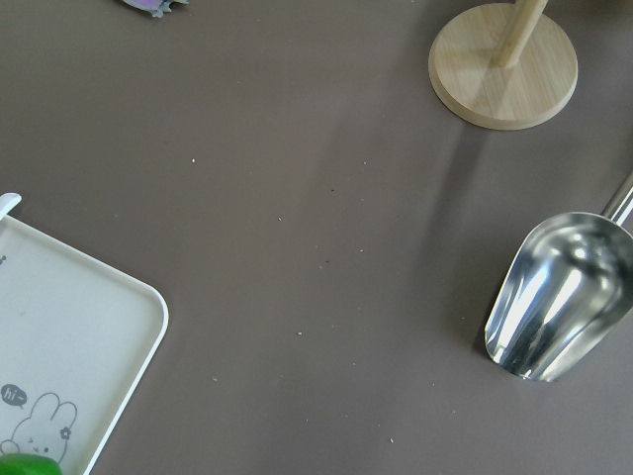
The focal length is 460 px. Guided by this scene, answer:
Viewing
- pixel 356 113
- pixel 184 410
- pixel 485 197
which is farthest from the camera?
pixel 356 113

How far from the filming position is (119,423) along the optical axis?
40.2cm

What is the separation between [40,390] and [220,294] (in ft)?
0.601

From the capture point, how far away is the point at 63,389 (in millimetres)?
414

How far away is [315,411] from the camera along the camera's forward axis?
0.392m

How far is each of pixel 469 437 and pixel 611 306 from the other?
158mm

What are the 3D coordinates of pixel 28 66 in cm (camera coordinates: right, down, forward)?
(-33.6, -19.7, 52.9)

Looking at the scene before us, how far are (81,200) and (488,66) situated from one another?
439 millimetres

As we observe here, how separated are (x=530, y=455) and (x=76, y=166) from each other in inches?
20.03

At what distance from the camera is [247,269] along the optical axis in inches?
17.12

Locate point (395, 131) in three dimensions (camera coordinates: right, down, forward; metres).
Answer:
(0.079, -0.107, 0.467)

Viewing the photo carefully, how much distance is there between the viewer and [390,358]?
15.78 inches

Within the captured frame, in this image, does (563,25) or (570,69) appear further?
(563,25)

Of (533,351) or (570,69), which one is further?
(570,69)

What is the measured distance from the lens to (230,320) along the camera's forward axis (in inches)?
16.60

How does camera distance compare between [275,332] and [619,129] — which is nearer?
[275,332]

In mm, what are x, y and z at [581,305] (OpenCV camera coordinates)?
(217, 57, 377)

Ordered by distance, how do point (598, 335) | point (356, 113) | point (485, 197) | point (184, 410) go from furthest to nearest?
point (356, 113), point (485, 197), point (184, 410), point (598, 335)

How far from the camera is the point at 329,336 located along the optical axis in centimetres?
41.0

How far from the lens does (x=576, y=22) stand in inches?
19.22

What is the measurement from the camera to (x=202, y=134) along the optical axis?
19.03 inches

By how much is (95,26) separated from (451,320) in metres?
0.517

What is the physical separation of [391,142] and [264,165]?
0.429 feet
